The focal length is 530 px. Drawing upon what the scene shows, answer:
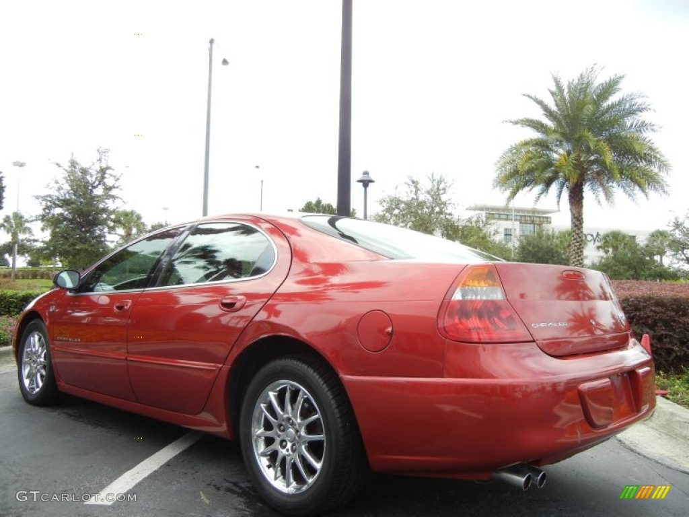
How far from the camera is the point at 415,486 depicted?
9.54 ft

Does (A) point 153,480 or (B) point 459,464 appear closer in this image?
(B) point 459,464

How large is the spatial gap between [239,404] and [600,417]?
5.88 feet

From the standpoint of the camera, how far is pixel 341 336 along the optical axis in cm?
238

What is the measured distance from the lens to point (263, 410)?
2682mm

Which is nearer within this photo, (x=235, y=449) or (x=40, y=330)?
(x=235, y=449)

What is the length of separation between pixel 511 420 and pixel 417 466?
0.45 metres

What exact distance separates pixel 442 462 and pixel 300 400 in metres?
0.73

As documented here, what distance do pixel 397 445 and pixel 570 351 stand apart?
851 millimetres

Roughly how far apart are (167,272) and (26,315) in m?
2.00

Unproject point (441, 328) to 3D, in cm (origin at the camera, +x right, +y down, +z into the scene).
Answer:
(39, 28, 217)

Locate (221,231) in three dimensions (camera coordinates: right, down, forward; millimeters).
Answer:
(-772, -167, 3350)

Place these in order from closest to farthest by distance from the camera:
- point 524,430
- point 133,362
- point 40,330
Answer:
point 524,430
point 133,362
point 40,330

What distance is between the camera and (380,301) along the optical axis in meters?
2.35

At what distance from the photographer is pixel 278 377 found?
2613 mm

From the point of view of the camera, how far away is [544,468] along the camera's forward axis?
129 inches

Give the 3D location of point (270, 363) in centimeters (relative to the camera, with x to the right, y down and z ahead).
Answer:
(-37, 53, 269)

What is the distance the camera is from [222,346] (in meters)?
2.83

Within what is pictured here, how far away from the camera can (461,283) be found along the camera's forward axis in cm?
223

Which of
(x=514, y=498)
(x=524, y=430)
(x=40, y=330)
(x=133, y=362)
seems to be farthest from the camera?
(x=40, y=330)

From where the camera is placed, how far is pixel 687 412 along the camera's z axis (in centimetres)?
421

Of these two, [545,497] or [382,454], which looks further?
[545,497]

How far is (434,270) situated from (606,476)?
1913 mm
